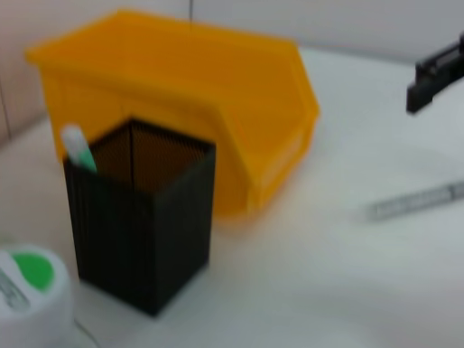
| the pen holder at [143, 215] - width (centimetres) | 9.7 |
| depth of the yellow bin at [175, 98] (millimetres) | 399 |
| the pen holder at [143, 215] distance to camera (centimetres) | 32.4 |
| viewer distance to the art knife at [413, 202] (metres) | 0.470 |
